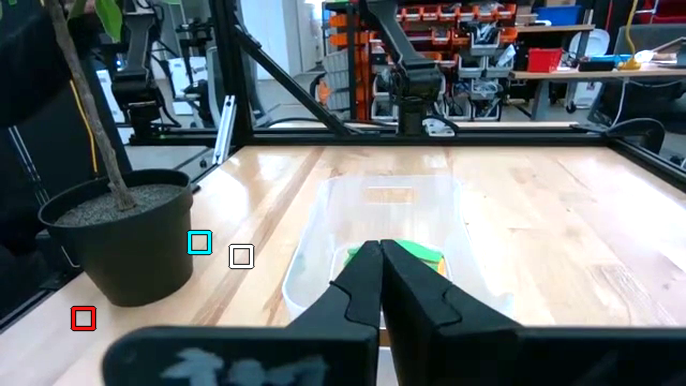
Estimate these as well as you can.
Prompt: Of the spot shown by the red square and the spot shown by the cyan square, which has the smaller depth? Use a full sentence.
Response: Comparing the spot shown by the red square and the spot shown by the cyan square, the smaller distance from the camera belongs to the spot shown by the red square.

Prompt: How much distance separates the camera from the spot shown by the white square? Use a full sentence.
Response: The camera sees the spot shown by the white square at a depth of 15.0 inches.

